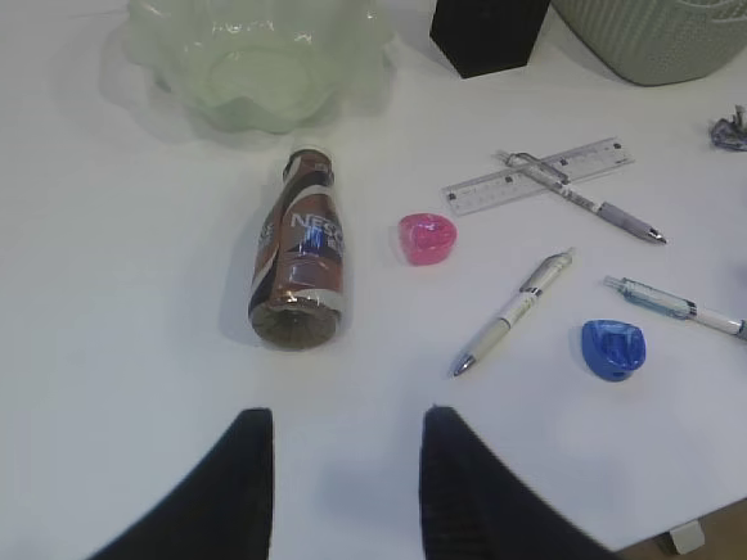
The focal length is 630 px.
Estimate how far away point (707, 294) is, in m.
0.472
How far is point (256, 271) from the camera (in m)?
0.400
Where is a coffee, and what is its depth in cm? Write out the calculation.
Pixel: (298, 249)
Opposite edges: (259, 242), (344, 257)
Apparent size = √((344 - 259)² + (257 - 242)²) = 86 px
Actual size ≈ 5.6 cm
Distance = focal length × actual size / apparent size = 630 × 5.6 / 86 = 41.0 cm
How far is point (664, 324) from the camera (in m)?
0.454
